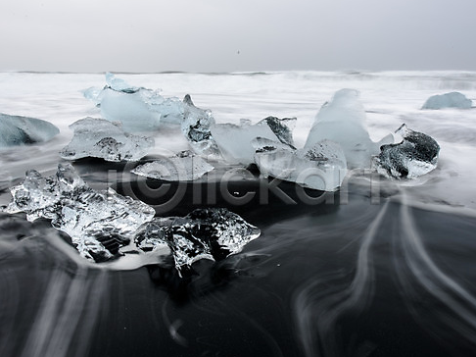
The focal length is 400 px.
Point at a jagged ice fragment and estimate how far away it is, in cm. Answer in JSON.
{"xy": [81, 211], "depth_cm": 168.4}
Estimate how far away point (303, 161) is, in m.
2.37
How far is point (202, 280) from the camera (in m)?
1.41
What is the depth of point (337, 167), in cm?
226.8
